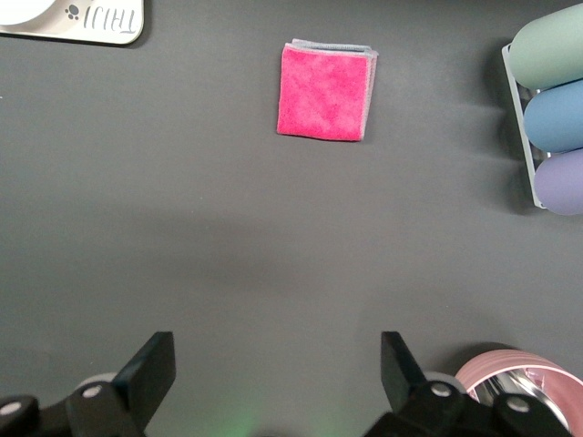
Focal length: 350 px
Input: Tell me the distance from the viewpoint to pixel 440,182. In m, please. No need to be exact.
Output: 0.50 m
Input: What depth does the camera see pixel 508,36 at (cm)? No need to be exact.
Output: 45 cm
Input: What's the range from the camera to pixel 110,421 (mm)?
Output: 91 mm
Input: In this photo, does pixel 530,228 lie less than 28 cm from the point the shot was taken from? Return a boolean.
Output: false
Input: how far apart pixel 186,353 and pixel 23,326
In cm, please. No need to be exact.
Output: 30 cm
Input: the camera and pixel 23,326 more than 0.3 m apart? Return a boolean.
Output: true
